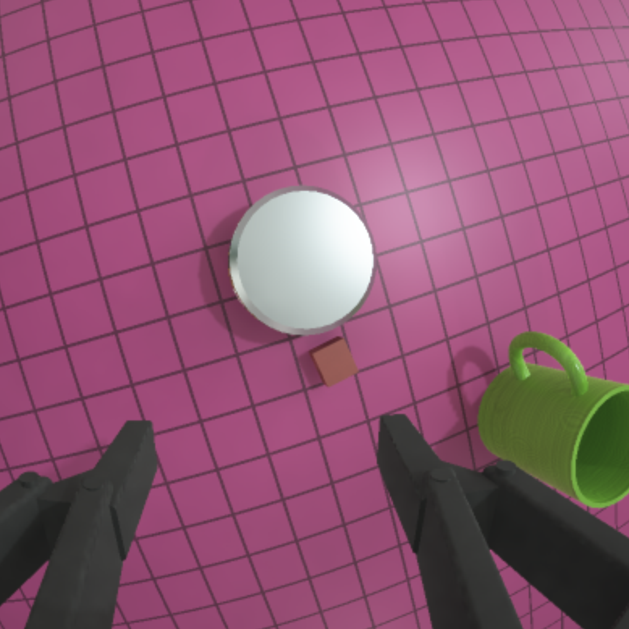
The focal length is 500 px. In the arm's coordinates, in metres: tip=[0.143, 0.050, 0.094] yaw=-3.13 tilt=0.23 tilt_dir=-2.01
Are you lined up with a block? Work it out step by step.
Block: at (333, 361)
Where the gripper would land: (234, 356)
Gap right in the picture ≈ 0.059 m
Gap up in the picture ≈ -0.004 m
Picture right, in the arm's axes = (cos(yaw), sin(yaw)) = (cos(-3.13), sin(-3.13)) = (-1.000, -0.012)
Picture up, in the arm's axes = (-sin(yaw), cos(yaw)) = (0.012, -1.000)
Move = gap right × picture right + gap up × picture up = 0.059 × (-1.000, -0.012) + (-0.004) × (0.012, -1.000) = (-0.059, 0.003) m
New position = tip + move = (0.143, 0.050) + (-0.059, 0.003) = (0.084, 0.053) m
Length of the move = √((-0.059)² + 0.003²) = 0.059 m
Lined up (within 0.02 m)? 0.059 ≥ 0.02, so no
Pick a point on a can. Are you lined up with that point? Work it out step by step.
Can: at (303, 261)
Where the gripper would land: (234, 356)
Gap right in the picture ≈ 0.038 m
Gap up in the picture ≈ 0.057 m
Picture right, in the arm's axes = (cos(yaw), sin(yaw)) = (cos(-3.13), sin(-3.13)) = (-1.000, -0.012)
Picture up, in the arm's axes = (-sin(yaw), cos(yaw)) = (0.012, -1.000)
Move = gap right × picture right + gap up × picture up = 0.038 × (-1.000, -0.012) + 0.057 × (0.012, -1.000) = (-0.037, -0.057) m
New position = tip + move = (0.143, 0.050) + (-0.037, -0.057) = (0.106, -0.007) m
Length of the move = √((-0.037)² + (-0.057)²) = 0.068 m
Lined up (within 0.02 m)? 0.068 ≥ 0.02, so no
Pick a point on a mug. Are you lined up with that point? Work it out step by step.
Mug: at (557, 417)
Where the gripper would land: (234, 356)
Gap right in the picture ≈ 0.175 m
Gap up in the picture ≈ -0.036 m
Picture right, in the arm's axes = (cos(yaw), sin(yaw)) = (cos(-3.13), sin(-3.13)) = (-1.000, -0.012)
Picture up, in the arm's axes = (-sin(yaw), cos(yaw)) = (0.012, -1.000)
Move = gap right × picture right + gap up × picture up = 0.175 × (-1.000, -0.012) + (-0.036) × (0.012, -1.000) = (-0.175, 0.034) m
New position = tip + move = (0.143, 0.050) + (-0.175, 0.034) = (-0.032, 0.084) m
Length of the move = √((-0.175)² + 0.034²) = 0.178 m
Lined up (within 0.02 m)? 0.178 ≥ 0.02, so no
